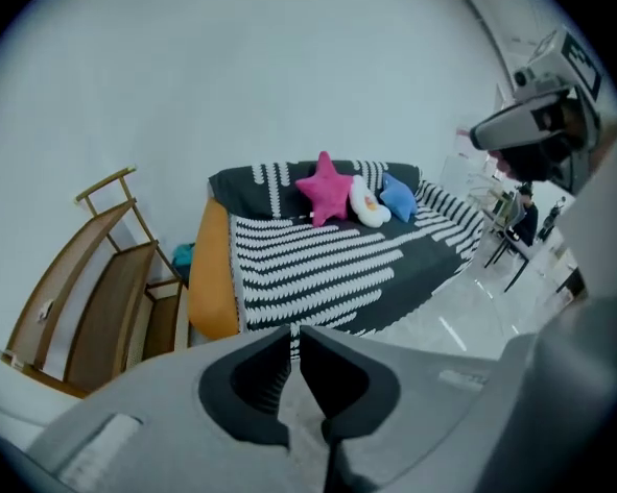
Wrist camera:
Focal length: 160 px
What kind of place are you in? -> An indoor room with white walls
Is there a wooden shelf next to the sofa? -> Yes, there is a wooden shelf to the left of the sofa.
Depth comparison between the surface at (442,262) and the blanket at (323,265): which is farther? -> The surface at (442,262).
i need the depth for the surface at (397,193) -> 85.8 cm.
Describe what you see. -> A sofa draped with a black and white patterned cover holds colourful cushions, with a wooden shelf to its left and a person sitting in the background on the right.
